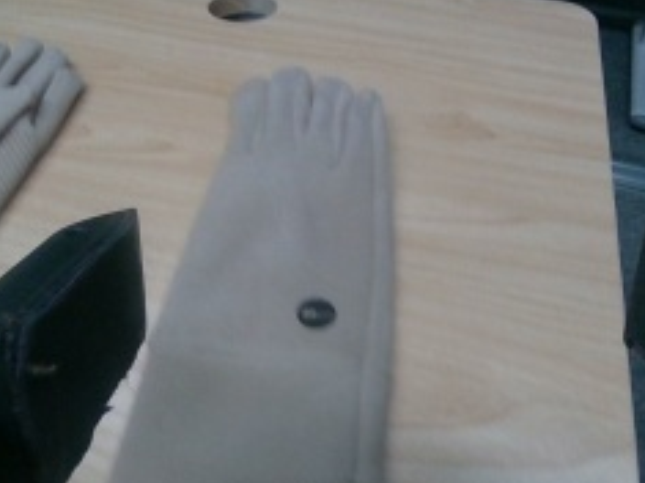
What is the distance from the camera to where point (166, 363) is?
0.743 feet

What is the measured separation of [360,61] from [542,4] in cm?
16.7

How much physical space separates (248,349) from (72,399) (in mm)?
147

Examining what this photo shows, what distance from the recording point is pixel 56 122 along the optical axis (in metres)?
0.316

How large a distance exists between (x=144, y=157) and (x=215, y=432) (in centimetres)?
15.8

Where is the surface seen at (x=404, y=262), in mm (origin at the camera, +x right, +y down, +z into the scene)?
(36, 9, 263)

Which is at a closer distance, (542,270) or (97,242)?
(97,242)

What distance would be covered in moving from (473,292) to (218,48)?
239 mm

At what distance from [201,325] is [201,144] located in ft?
0.393

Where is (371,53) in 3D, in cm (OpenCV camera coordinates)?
(3.2, -12.3, 38.5)

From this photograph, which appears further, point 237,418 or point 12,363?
point 237,418

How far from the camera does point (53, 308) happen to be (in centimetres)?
6.9

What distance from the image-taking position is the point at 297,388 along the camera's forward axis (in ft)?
0.689

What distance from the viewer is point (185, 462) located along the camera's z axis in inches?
7.95

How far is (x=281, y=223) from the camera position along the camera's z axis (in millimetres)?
256

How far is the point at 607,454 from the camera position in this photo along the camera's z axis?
0.206m

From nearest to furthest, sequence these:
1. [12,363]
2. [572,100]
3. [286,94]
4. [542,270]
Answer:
[12,363], [542,270], [286,94], [572,100]

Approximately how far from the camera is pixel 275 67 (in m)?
0.372

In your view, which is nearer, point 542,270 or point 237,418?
point 237,418

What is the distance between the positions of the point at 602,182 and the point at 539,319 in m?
0.102

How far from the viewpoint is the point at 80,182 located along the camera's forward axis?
295mm

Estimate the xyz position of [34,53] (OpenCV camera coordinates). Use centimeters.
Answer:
(-17.5, -11.5, 35.8)

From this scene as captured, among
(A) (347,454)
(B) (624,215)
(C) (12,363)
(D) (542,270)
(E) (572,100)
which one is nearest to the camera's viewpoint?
(C) (12,363)
